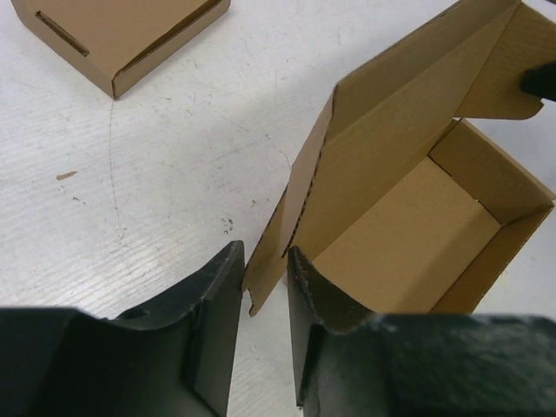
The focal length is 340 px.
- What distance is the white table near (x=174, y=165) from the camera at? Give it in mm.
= 245
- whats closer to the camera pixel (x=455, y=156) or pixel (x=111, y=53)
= pixel (x=111, y=53)
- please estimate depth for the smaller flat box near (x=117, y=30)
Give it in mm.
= 227
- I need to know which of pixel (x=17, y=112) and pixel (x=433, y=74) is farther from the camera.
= pixel (x=17, y=112)
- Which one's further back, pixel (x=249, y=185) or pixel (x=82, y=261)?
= pixel (x=249, y=185)
